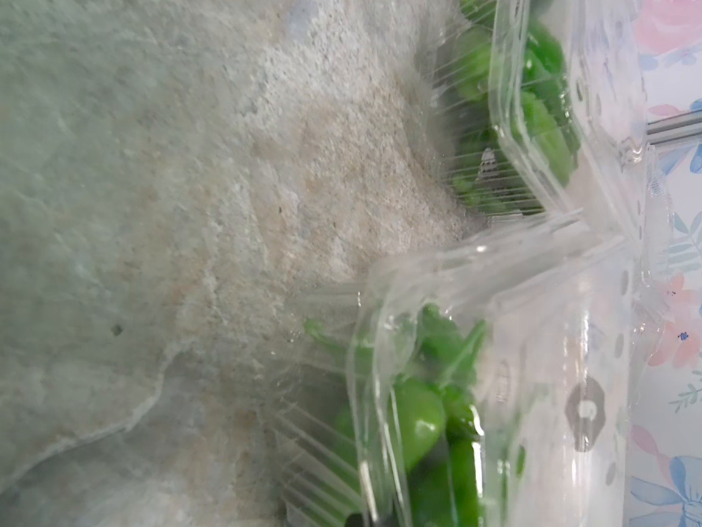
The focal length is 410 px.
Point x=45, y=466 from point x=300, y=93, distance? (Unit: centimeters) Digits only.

13

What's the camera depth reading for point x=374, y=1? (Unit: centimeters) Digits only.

19

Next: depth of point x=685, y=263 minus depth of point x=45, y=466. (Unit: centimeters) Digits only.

54

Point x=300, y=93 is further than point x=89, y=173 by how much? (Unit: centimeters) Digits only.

5

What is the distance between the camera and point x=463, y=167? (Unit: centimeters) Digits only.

22

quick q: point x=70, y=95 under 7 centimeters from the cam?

Nope

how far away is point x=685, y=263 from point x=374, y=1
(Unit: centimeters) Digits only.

70

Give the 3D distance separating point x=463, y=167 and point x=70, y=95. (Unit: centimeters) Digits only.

17

